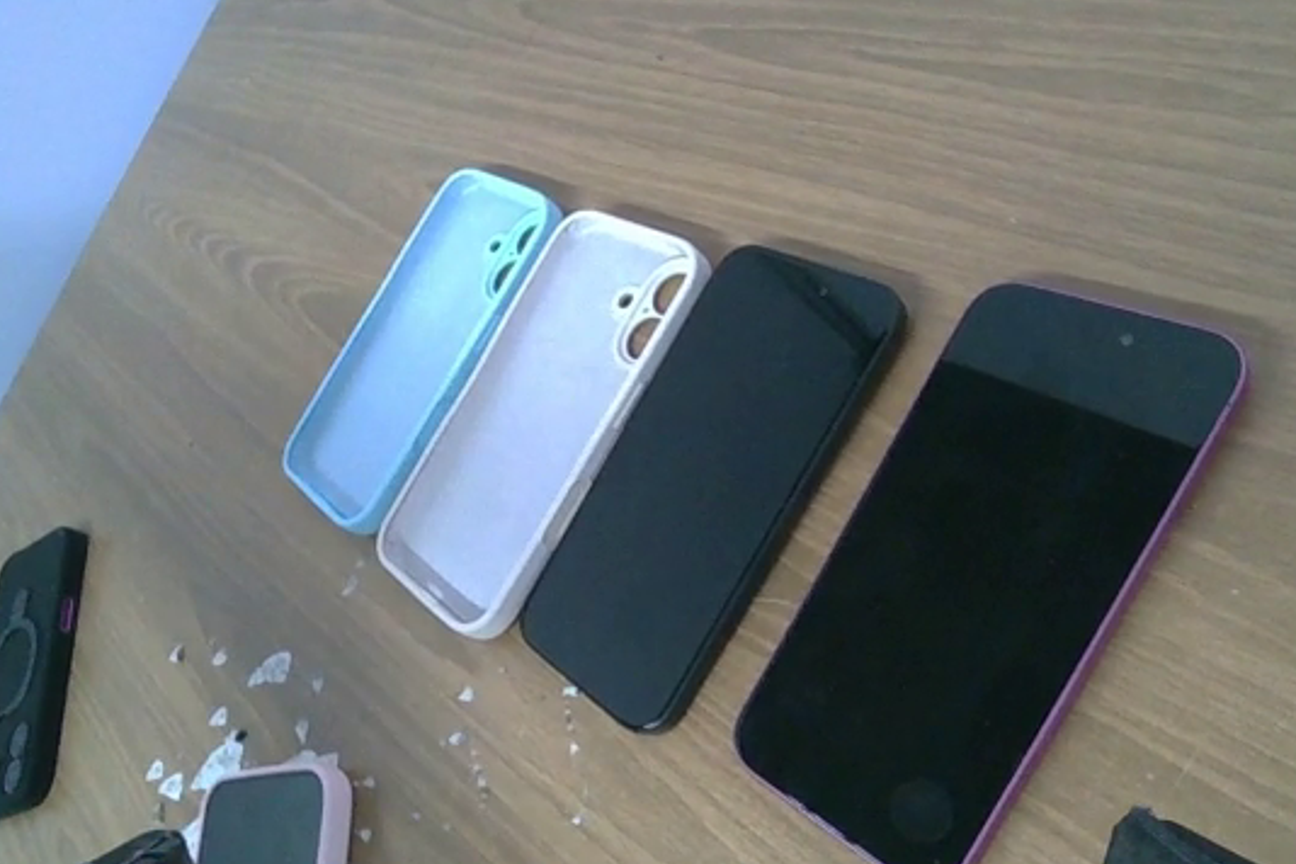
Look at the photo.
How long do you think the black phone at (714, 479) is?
14.7 cm
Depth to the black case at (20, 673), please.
48.7 cm
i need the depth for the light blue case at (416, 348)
39.0 cm
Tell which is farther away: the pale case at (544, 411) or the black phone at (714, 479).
the pale case
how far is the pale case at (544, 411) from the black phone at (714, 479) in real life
8.3 cm
